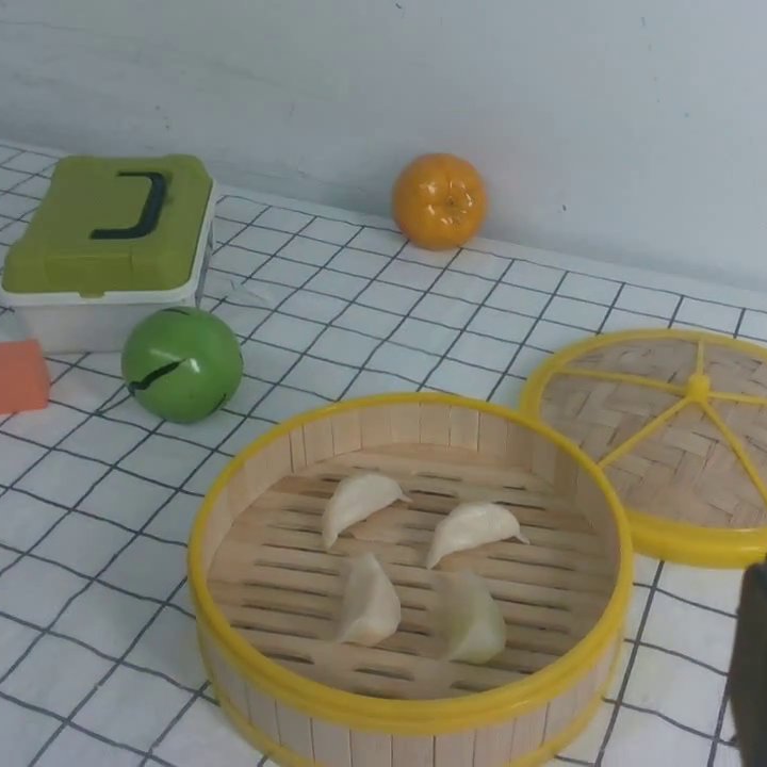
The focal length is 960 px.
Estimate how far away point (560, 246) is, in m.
0.846
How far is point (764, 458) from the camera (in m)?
0.581
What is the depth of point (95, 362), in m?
0.702
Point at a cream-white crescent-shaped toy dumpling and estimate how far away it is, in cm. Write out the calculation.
Pixel: (478, 523)
Opposite edges: (432, 539), (515, 518)
Size in the image = √((515 - 432)² + (539 - 518)²) = 86 px
Actual size ≈ 4.7 cm
Distance = focal length × actual size / size in the image = 960 × 4.7 / 86 = 52.5 cm
